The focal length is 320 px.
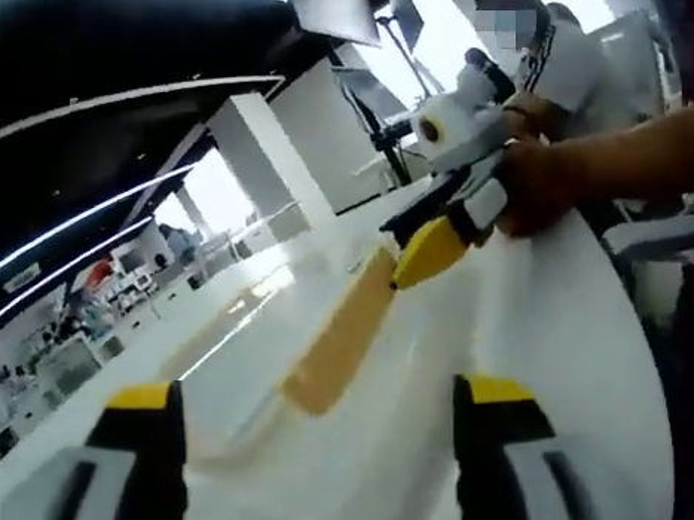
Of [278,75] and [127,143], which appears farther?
[278,75]

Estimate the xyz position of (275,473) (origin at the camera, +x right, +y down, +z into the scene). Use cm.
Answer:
(-4.0, 13.5, 16.0)

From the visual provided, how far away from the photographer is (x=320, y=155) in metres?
4.975

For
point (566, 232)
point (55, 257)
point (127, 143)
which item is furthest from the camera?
point (55, 257)

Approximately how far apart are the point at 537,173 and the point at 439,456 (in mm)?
210

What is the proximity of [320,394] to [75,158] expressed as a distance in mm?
4246

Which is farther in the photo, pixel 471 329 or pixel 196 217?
pixel 196 217

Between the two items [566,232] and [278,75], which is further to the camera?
[278,75]

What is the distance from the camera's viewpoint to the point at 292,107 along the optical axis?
15.685 ft

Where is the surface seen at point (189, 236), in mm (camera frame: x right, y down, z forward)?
(-2367, -324, 4298)

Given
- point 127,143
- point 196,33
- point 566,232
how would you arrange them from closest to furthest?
point 566,232
point 196,33
point 127,143

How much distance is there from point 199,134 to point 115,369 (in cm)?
494.1

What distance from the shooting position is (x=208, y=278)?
2.627 meters

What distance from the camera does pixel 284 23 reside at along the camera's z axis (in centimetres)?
310.4

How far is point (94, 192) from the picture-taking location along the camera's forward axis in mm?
3670

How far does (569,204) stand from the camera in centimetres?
22.8

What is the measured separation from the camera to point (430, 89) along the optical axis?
1.468 meters

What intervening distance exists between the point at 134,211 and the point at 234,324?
6.458 metres

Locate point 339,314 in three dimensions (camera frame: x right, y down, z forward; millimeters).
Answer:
(-3, 26, 147)

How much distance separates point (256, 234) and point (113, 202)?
11.844 ft

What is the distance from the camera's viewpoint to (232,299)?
25.93 inches

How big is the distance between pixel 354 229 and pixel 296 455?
503 millimetres

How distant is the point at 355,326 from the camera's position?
0.499 feet
